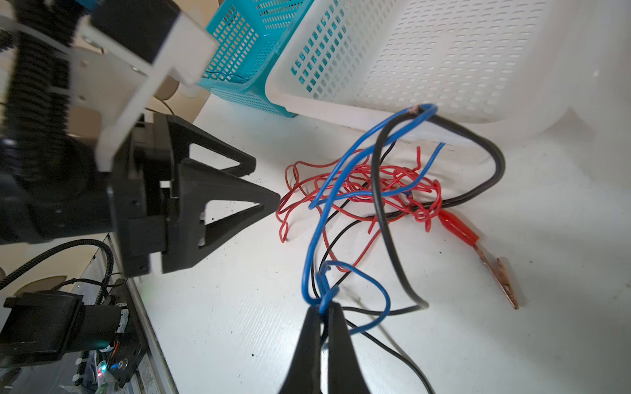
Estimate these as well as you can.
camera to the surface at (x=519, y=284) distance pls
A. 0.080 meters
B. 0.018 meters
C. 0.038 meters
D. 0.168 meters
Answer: D.
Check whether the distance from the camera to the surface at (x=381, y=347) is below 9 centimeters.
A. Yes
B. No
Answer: B.
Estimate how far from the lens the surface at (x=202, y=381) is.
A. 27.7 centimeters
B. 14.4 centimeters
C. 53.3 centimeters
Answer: A.
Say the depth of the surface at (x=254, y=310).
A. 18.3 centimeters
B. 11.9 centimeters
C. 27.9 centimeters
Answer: C.
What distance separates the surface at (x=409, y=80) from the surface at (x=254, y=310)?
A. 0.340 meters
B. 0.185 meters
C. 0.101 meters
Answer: A.
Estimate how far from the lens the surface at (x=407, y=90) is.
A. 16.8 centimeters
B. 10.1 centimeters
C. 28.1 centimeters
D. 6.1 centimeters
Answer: C.
